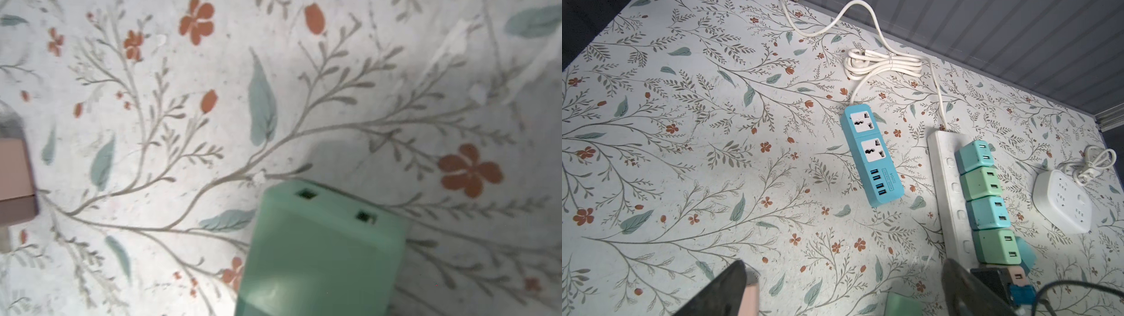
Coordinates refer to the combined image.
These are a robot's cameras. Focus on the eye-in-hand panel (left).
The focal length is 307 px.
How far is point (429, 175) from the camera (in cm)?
9.0
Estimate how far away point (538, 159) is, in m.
0.078
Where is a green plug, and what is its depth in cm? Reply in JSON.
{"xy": [317, 274], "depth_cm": 8.0}
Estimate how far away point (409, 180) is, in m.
0.092
